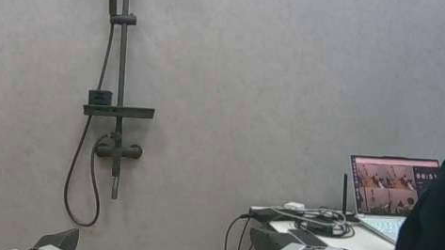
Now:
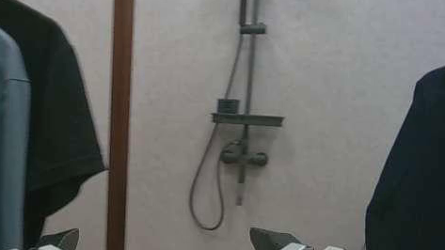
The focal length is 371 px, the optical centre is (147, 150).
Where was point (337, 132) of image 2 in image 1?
[204, 124]
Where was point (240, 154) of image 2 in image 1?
[114, 147]
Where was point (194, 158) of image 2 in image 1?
[68, 152]
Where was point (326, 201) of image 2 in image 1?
[197, 190]
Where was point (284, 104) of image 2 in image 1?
[156, 97]
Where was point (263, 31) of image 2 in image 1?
[134, 22]
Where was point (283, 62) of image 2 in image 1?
[154, 54]
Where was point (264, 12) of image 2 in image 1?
[134, 3]
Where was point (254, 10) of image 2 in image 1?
[124, 0]
